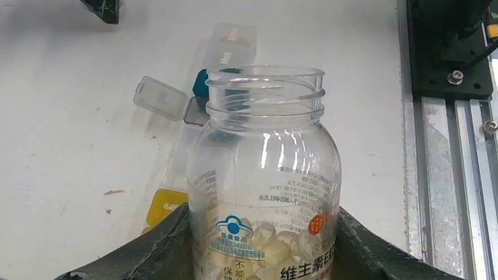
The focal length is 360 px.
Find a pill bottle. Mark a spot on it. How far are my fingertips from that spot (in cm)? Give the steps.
Where the fingertips would meet: at (264, 212), depth ≈ 14.9 cm
Pill bottle: at (263, 172), depth ≈ 9.8 cm
Forward = object depth − fingertip depth = 9.8 − 14.9 = -5.1 cm
Right of the fingertips ≈ -0.1 cm
Down from the fingertips ≈ -1.7 cm
Total distance = √(forward² + right² + down²) = √((-5.1)² + (-0.1)² + (-1.7)²) = 5.4 cm
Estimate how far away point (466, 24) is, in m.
0.330
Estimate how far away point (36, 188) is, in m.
0.288
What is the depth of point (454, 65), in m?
0.330
